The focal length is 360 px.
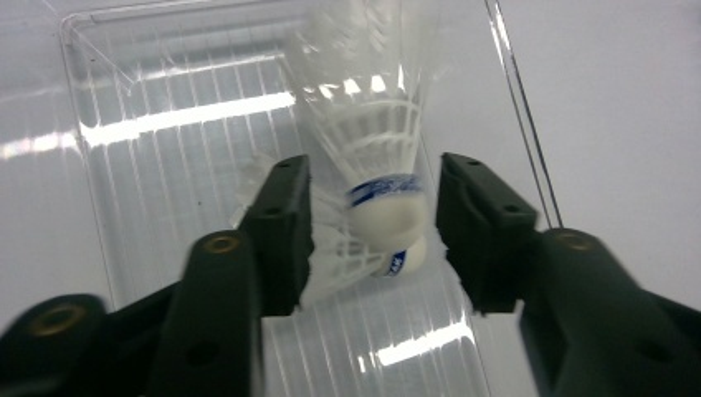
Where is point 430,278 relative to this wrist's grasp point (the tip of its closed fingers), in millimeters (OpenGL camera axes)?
(34, -44, -67)

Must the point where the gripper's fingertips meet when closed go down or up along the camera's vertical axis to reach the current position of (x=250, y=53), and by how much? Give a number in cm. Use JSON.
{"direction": "up", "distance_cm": 6.5}

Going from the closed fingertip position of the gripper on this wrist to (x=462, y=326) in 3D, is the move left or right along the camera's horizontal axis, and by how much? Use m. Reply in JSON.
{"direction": "right", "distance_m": 0.050}

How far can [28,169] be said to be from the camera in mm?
151

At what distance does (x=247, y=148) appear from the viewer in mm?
167

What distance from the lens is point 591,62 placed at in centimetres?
20.7

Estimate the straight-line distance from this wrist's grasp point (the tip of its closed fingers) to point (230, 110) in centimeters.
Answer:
9.3

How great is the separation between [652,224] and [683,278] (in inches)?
1.38

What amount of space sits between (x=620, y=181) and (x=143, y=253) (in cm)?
25.0

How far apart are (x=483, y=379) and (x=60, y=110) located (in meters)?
0.23

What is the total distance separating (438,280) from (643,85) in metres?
0.17

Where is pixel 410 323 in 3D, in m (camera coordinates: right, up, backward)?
(0.029, -0.059, -0.170)

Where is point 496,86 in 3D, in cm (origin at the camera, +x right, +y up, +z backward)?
(7.9, 6.1, -19.4)

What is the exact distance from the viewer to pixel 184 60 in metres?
0.17

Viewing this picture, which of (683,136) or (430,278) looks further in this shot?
(683,136)

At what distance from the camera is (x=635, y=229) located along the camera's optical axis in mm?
199

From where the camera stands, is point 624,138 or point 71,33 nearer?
point 71,33

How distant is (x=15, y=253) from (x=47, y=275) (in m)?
0.01

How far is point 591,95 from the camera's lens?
8.06 inches

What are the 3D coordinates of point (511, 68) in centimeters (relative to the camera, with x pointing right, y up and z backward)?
(8.9, 7.2, -19.7)

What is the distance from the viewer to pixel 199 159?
0.16 m

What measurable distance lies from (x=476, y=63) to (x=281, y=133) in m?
0.11

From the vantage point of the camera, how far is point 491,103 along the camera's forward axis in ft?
0.63

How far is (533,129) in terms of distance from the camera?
0.641 feet
